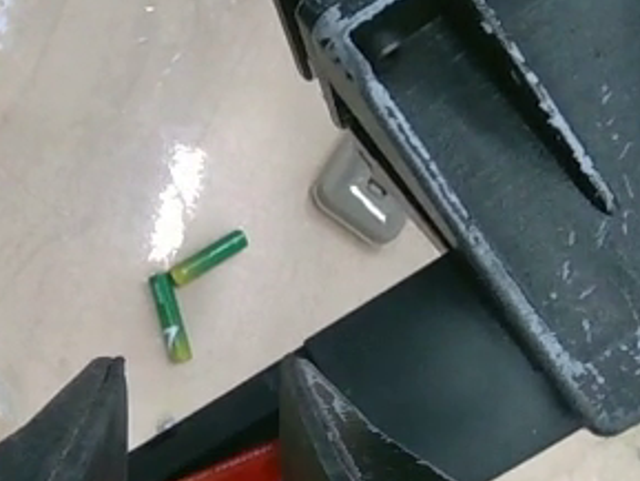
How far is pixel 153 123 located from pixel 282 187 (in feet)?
0.242

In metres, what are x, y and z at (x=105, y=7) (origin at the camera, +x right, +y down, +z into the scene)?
(-0.111, -0.120, 0.442)

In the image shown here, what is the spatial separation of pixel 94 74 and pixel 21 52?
0.122ft

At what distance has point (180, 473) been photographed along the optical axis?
0.156m

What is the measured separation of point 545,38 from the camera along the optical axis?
154mm

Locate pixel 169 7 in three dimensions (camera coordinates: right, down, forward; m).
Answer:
(-0.080, -0.122, 0.456)

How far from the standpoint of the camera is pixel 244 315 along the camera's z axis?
0.429 m

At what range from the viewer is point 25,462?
9.2 cm

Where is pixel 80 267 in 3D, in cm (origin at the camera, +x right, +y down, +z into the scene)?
(-11.4, 1.3, 40.4)

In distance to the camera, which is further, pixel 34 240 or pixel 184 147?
pixel 184 147

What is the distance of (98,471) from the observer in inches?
4.01

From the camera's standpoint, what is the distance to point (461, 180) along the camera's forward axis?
0.500 feet

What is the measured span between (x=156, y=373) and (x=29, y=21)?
0.612ft

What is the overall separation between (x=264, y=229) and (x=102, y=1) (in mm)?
144

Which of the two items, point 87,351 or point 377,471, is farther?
point 87,351

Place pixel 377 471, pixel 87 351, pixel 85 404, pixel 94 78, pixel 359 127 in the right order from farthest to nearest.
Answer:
pixel 94 78
pixel 87 351
pixel 359 127
pixel 85 404
pixel 377 471

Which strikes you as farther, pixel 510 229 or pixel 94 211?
pixel 94 211

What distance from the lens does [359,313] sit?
15.9cm

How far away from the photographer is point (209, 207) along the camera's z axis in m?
0.437

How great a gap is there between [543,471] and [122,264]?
0.246m

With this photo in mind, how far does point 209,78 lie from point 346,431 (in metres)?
0.369

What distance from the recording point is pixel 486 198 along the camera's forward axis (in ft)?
0.496

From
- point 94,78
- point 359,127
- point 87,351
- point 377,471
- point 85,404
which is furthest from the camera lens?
point 94,78
